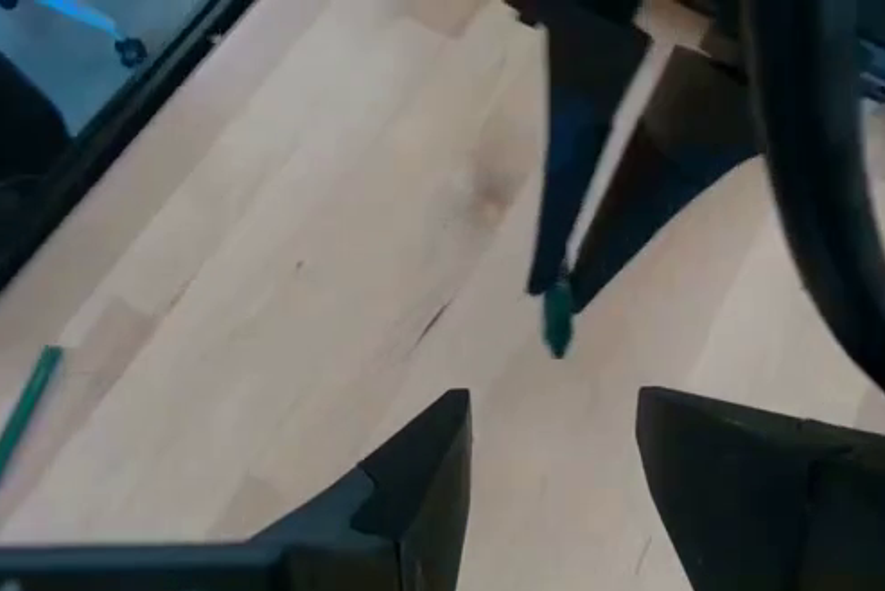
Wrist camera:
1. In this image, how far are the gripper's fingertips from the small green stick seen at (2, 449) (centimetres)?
Approx. 35.8 centimetres
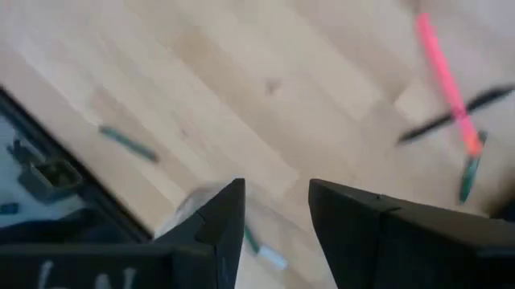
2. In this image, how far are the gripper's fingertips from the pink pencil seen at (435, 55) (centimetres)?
Approx. 31.2 centimetres
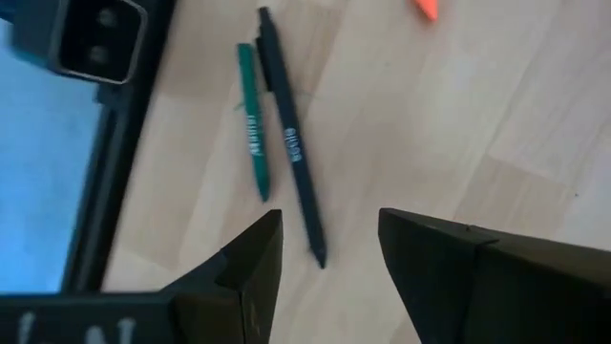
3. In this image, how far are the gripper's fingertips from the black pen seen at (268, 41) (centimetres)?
Approx. 10.7 centimetres
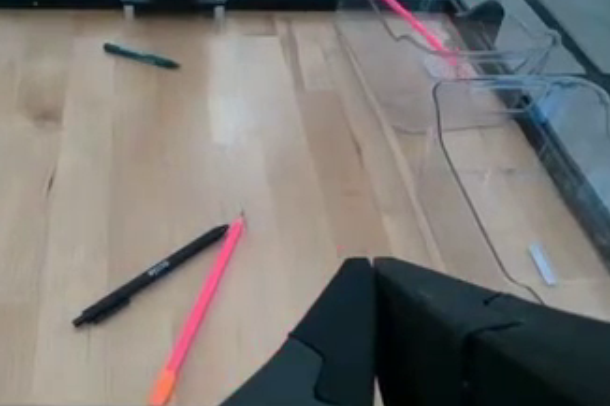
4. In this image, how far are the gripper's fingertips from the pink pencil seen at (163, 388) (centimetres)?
Approx. 34.5 centimetres
